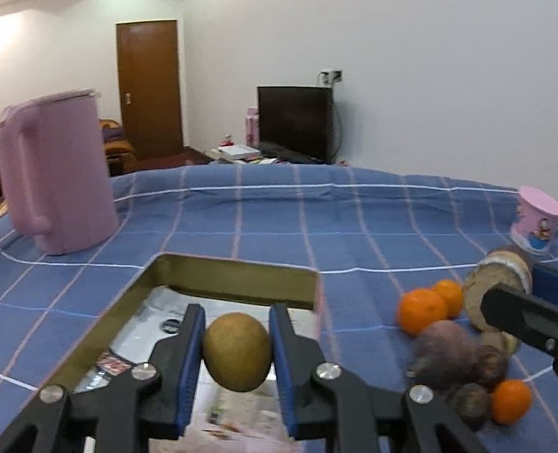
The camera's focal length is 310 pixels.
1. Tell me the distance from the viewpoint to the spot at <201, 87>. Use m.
It's roughly 3.446 m from the lens.
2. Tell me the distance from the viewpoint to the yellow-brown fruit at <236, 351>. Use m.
It's roughly 0.094 m from the lens.
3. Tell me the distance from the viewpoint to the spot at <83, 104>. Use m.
It's roughly 0.312 m from the lens.
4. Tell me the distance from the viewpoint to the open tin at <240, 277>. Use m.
It's roughly 0.266 m from the lens.
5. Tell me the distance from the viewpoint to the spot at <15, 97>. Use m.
It's roughly 2.610 m from the lens.
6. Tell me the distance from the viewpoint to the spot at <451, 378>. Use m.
It's roughly 0.171 m from the lens.
